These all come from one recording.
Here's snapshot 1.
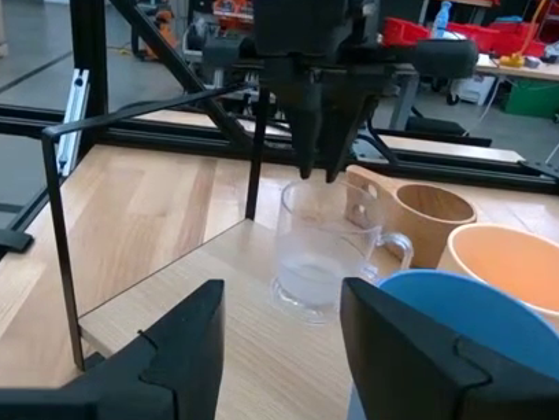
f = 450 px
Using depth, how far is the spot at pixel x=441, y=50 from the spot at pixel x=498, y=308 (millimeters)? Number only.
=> 148
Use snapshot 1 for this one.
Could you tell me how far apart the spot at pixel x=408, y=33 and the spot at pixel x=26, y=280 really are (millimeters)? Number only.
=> 2125
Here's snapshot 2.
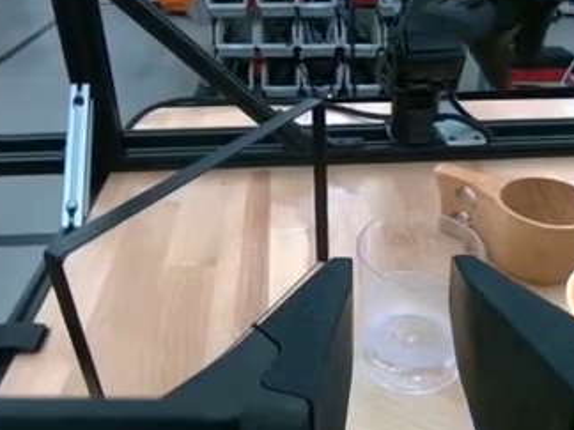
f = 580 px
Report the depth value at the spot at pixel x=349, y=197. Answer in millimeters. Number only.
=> 607
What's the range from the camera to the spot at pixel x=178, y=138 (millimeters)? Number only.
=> 699
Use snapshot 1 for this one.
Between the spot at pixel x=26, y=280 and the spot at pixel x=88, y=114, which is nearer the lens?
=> spot at pixel x=26, y=280
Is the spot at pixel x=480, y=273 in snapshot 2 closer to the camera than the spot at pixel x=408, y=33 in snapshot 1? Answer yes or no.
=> Yes
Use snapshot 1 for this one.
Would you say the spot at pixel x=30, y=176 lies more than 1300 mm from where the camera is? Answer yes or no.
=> Yes
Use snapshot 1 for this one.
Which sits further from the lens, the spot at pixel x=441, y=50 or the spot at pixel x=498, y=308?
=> spot at pixel x=441, y=50
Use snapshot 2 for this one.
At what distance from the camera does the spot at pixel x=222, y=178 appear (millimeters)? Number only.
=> 654
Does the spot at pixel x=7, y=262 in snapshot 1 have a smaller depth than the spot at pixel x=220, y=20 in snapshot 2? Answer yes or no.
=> Yes
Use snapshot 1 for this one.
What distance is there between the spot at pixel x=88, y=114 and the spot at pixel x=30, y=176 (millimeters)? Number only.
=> 1849
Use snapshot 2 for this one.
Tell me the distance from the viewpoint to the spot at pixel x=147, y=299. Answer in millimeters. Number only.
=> 488
